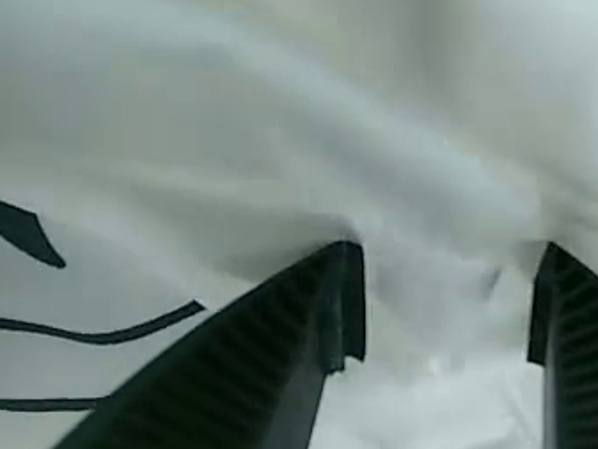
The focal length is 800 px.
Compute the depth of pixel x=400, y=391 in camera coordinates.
Maybe 15 centimetres.
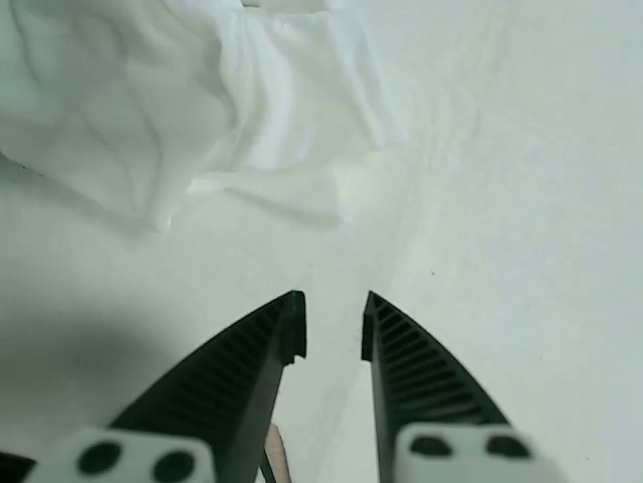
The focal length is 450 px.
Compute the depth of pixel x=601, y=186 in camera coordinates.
Maybe 24 centimetres.
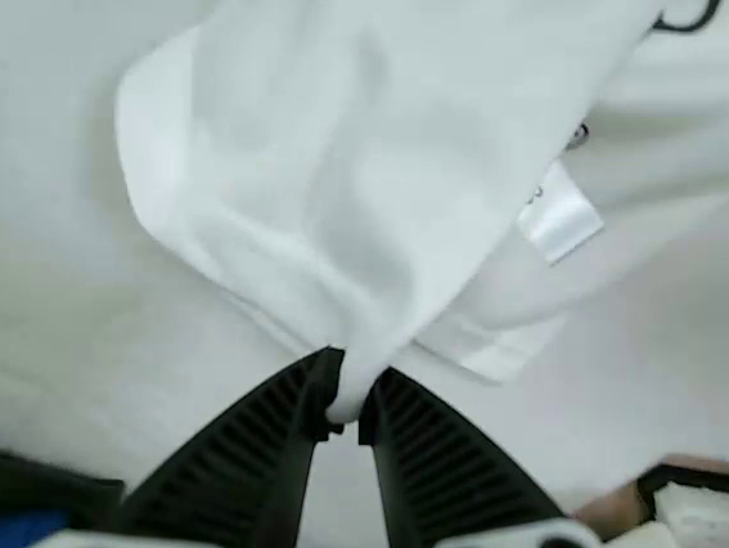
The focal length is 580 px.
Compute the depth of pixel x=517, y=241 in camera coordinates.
Maybe 20 centimetres.
